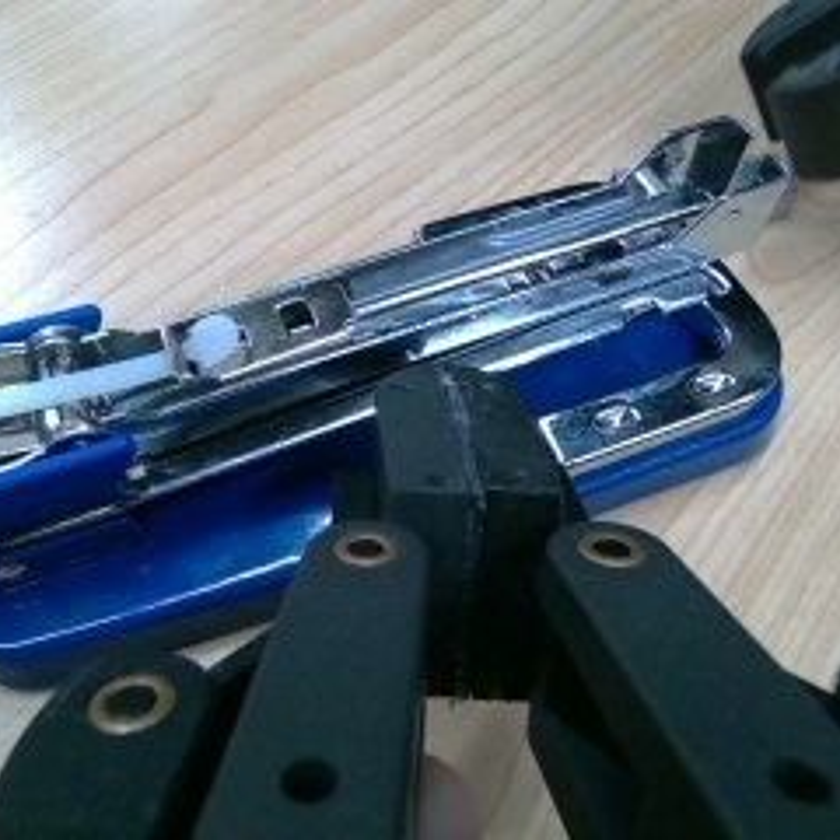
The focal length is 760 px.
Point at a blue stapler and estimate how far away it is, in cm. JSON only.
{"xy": [68, 449], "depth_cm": 9.3}
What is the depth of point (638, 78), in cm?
19.1
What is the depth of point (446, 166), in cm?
17.1
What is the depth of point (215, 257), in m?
0.155
